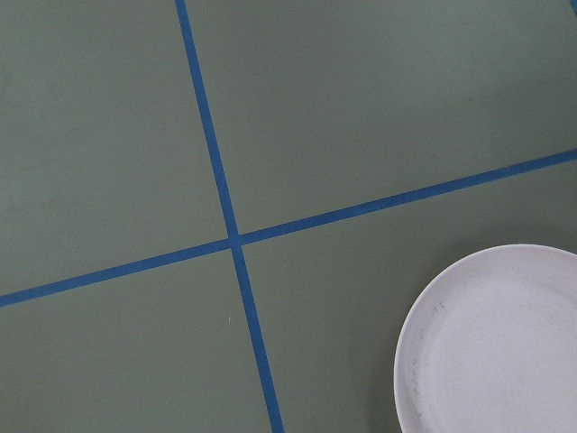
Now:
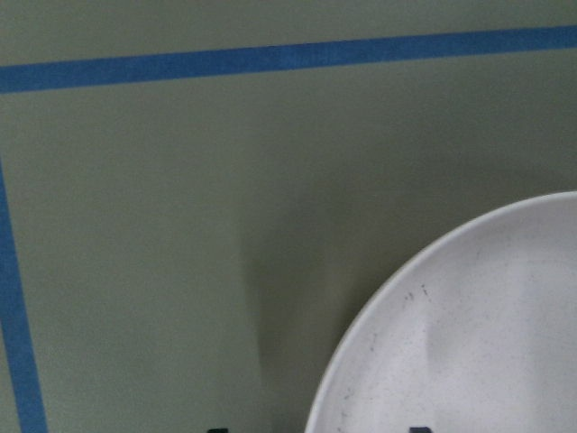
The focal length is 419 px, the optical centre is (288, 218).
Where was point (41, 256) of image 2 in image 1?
[265, 310]
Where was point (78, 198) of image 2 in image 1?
[278, 282]
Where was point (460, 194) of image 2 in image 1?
[450, 257]
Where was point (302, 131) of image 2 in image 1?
[369, 240]
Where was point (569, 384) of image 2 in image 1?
[533, 347]
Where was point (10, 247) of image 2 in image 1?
[252, 307]
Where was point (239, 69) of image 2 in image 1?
[337, 219]
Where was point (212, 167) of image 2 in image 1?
[332, 261]
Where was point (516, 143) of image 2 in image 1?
[473, 229]
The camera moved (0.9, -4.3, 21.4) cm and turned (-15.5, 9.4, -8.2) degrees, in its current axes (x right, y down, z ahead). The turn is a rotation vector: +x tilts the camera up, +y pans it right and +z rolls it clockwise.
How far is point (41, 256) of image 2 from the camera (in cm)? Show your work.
In image 1: (265, 310)
Lens distortion: small
Without the rotation = (265, 310) rotated by (15.5, -9.4, 8.2) degrees = (191, 187)
Shift in x = 191 - 41 = 150 px
Pixels from centre = 191 - 288 = -97 px
Depth = (focal length * move right - pixels from centre * move ahead) / shift = (419 * 0.9 - (-97) * 21.4) / 150 = (377.1 - (-2075.8)) / 150 = 2452.9 / 150 = 16.4 cm
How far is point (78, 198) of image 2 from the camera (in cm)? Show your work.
In image 1: (278, 282)
Lens distortion: small
Without the rotation = (278, 282) rotated by (15.5, -9.4, 8.2) degrees = (207, 161)
Shift in x = 207 - 78 = 129 px
Pixels from centre = 207 - 288 = -81 px
Depth = (focal length * move right - pixels from centre * move ahead) / shift = (419 * 0.9 - (-81) * 21.4) / 129 = (377.1 - (-1733.4)) / 129 = 2110.5 / 129 = 16.4 cm
